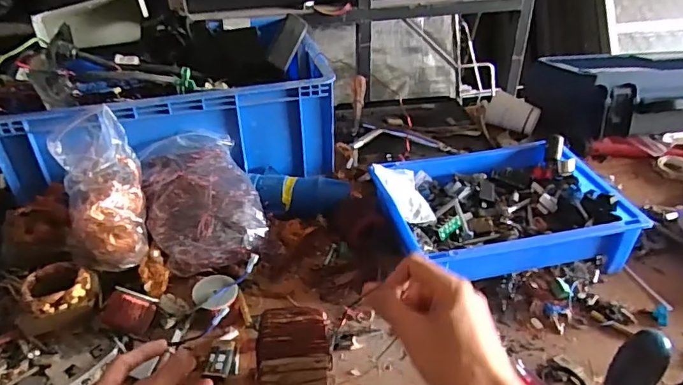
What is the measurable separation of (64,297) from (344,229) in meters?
0.352

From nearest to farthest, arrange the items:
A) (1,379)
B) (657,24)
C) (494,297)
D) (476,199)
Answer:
(1,379)
(494,297)
(476,199)
(657,24)

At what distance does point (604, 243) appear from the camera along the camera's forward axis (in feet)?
2.131

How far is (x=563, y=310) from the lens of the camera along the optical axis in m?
0.621

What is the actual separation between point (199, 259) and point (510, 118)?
645mm

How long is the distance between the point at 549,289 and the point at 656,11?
158.3 centimetres

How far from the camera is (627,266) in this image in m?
0.684

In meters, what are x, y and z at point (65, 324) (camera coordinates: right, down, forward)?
(-0.312, 0.148, 0.574)

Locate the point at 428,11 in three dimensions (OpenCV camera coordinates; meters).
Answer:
(0.185, -0.386, 1.083)

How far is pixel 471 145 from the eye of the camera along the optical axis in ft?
3.119

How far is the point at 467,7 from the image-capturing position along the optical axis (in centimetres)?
110.9

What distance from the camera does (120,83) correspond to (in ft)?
2.338

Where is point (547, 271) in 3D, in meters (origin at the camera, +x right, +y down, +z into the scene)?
(0.278, 0.107, 0.685)

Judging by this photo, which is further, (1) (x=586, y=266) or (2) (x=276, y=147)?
(2) (x=276, y=147)

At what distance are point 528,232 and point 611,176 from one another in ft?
0.845

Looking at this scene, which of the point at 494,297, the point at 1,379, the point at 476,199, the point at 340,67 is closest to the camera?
the point at 1,379

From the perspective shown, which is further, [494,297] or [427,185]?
[427,185]

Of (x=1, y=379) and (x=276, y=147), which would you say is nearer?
(x=1, y=379)

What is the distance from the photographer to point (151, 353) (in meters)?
0.491

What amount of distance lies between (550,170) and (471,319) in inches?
17.74

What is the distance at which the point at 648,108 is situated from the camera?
0.828m

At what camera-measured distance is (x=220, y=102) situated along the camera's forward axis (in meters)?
0.719

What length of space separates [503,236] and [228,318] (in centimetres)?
36.7
